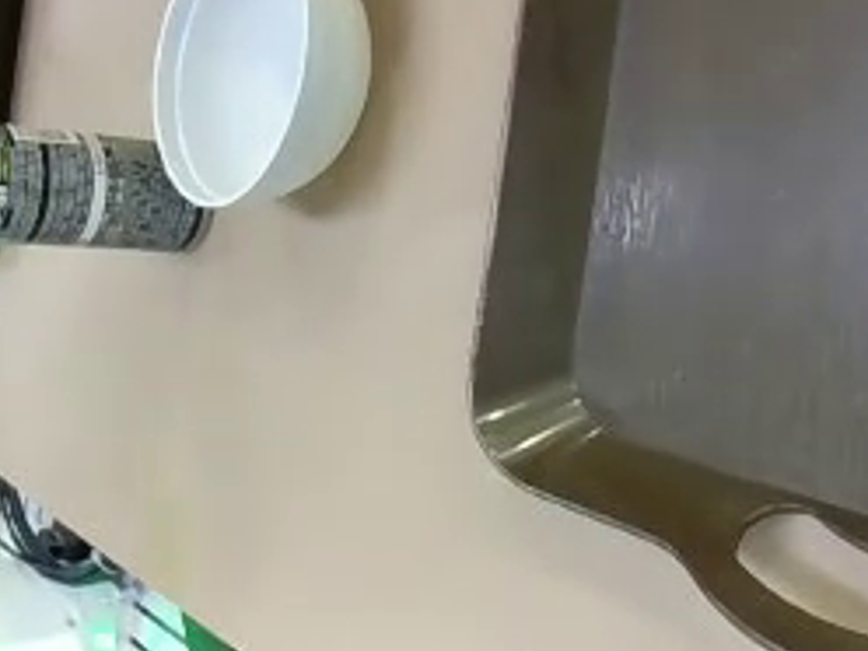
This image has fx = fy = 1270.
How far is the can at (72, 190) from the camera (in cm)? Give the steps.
Actual size ≈ 4.7 cm
Edges: (71, 243), (75, 135)
Size in the image = sqrt((75 - 71)^2 + (243 - 135)^2) = 108 px
Distance = focal length * actual size / size in the image = 1270 * 4.7 / 108 = 55.3 cm
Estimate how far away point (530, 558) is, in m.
0.412
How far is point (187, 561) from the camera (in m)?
0.592
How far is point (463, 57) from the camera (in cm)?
44.4
